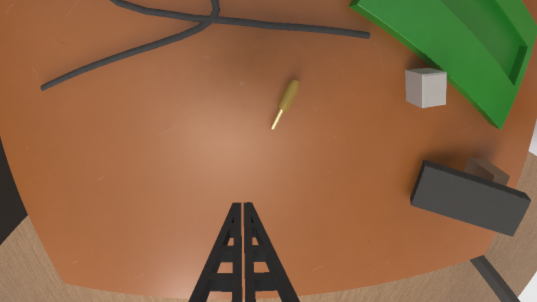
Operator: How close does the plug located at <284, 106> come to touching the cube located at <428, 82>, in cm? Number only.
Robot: 9.5
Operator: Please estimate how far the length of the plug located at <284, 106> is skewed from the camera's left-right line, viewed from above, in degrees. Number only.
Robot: 64
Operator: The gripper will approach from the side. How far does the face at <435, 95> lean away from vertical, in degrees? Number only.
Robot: 90
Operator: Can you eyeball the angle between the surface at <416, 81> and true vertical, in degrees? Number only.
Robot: 0
